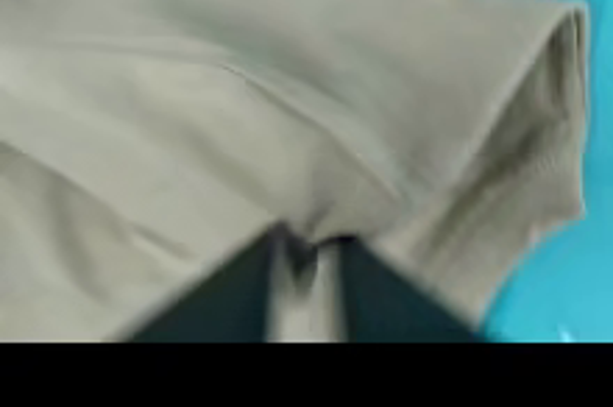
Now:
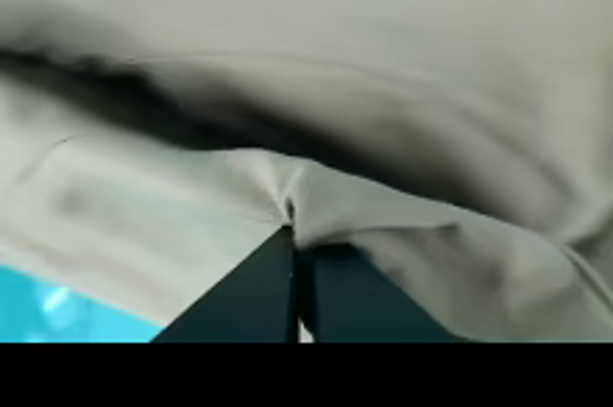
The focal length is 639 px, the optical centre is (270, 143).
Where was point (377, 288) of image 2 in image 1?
on the gripper
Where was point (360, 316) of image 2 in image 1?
on the gripper
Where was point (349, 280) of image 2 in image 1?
on the gripper
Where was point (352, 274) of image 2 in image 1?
on the gripper
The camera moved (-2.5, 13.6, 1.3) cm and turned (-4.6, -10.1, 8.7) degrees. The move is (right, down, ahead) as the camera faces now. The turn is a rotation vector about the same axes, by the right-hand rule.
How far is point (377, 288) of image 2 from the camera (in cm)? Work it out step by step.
Same point in image 1: it moves with the camera, so can't triangulate
Estimated depth ≈ 12.6 cm
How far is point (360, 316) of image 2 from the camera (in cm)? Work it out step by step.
Same point in image 1: it moves with the camera, so can't triangulate
Estimated depth ≈ 11.4 cm
